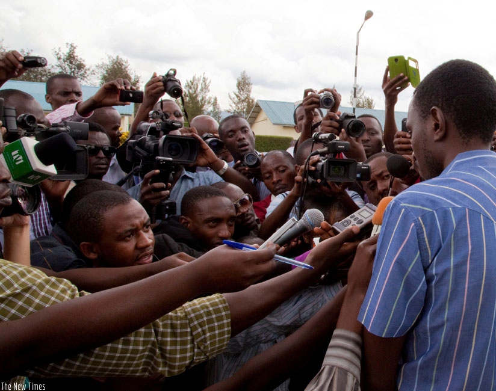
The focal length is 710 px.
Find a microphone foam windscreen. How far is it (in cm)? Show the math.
Location: (55, 148)
Edges: (36, 154), (75, 142)
Size in the image = √((75 - 36)² + (154 - 142)²) = 41 px
Real size ≈ 7.4 cm
Distance from the camera = focal length × real size / size in the image = 710 × 7.4 / 41 = 128.1 cm
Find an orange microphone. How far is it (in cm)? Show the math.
Location: (380, 215)
Edges: (371, 236), (387, 195)
Size in the image = √((387 - 371)² + (236 - 195)²) = 44 px
Real size ≈ 8.4 cm
Distance from the camera = focal length × real size / size in the image = 710 × 8.4 / 44 = 135.5 cm
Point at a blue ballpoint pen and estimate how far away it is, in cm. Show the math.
Location: (275, 257)
Edges: (222, 241), (312, 267)
Size in the image = √((312 - 222)² + (267 - 241)²) = 94 px
Real size ≈ 15.7 cm
Distance from the camera = focal length × real size / size in the image = 710 × 15.7 / 94 = 118.6 cm
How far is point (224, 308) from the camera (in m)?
1.300
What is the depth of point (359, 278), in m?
1.248
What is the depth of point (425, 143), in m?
1.220
